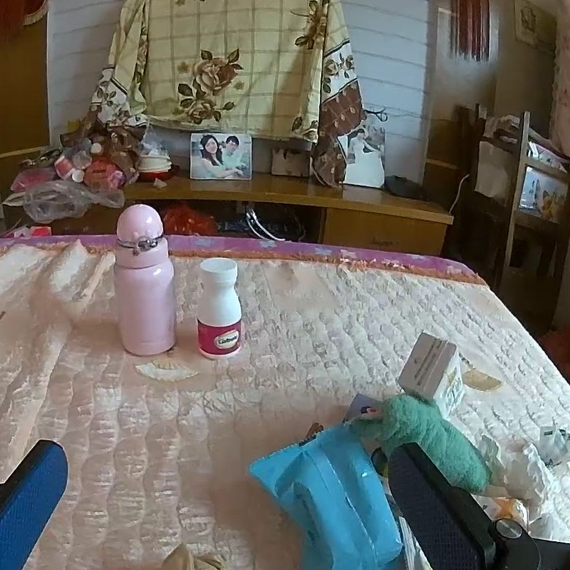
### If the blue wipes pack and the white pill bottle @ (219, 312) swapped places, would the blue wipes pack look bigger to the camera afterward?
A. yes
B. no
B. no

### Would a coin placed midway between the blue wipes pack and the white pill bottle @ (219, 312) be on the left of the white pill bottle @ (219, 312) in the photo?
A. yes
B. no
B. no

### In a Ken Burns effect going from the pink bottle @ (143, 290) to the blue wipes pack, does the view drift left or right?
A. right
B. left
A. right

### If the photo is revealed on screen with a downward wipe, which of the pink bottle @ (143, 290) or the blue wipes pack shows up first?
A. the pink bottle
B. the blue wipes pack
A. the pink bottle

